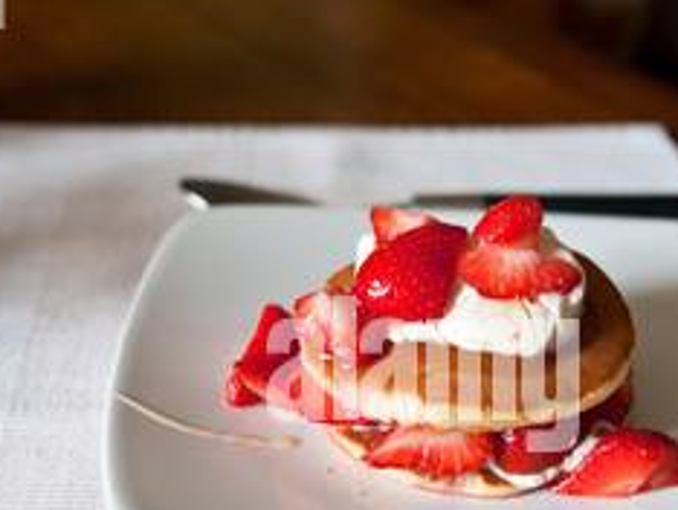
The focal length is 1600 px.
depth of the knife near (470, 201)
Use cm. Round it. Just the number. 55
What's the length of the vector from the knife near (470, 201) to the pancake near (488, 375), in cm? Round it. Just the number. 14
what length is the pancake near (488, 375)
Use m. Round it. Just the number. 0.08
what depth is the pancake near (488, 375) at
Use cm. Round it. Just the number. 43
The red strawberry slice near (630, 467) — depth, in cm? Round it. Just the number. 43
